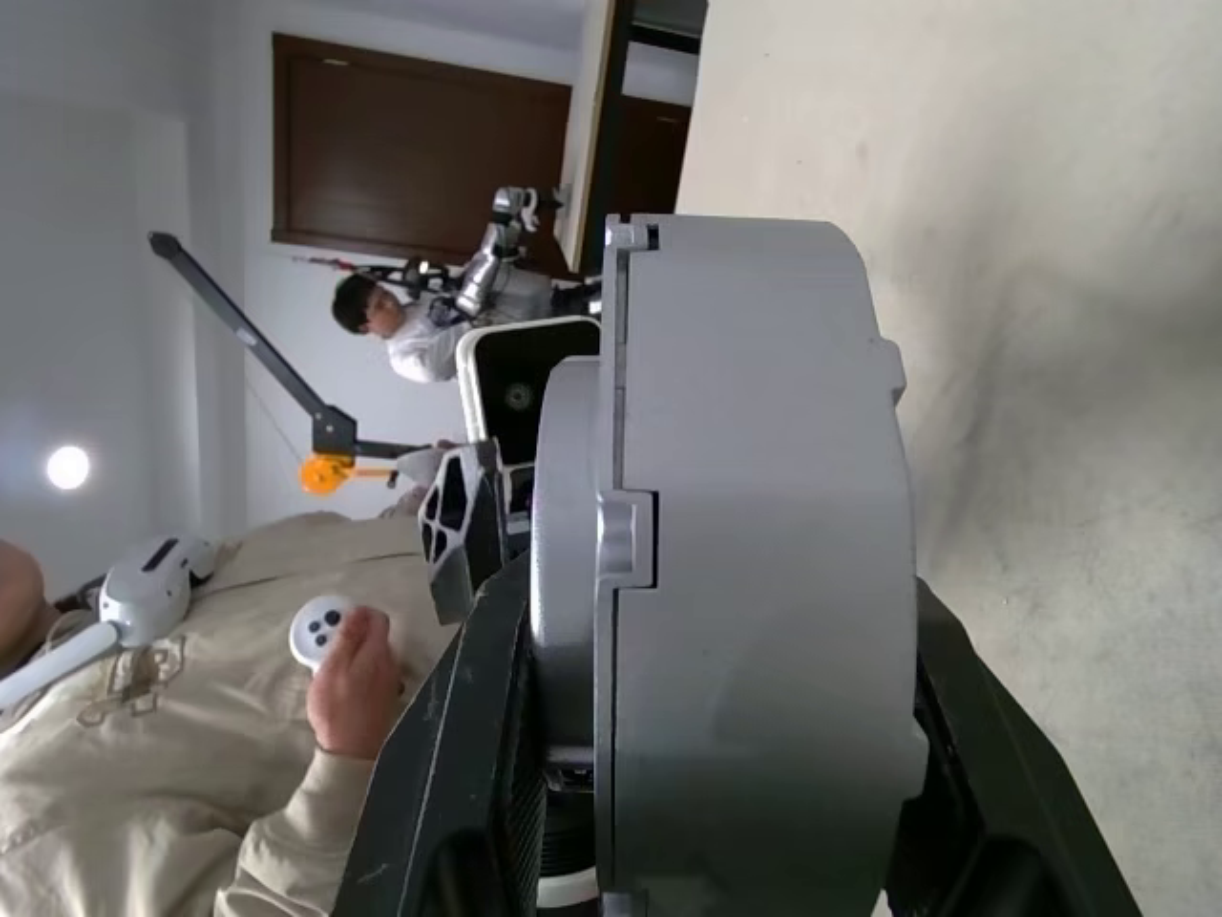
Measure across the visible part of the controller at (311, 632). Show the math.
Real size ≈ 4.9 cm
Endpoints: (296, 659), (335, 594)
Apparent size = √((335 - 296)² + (659 - 594)²) = 76 px
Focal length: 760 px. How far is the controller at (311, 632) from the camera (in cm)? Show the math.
Distance = focal length × real size / apparent size = 760 × 4.9 / 76 = 49.0 cm
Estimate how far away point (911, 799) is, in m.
0.066
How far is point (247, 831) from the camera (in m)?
0.526
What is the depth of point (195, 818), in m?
0.511
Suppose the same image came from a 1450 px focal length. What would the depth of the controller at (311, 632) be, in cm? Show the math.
Distance = focal length × real size / apparent size = 1450 × 4.9 / 76 = 93.5 cm
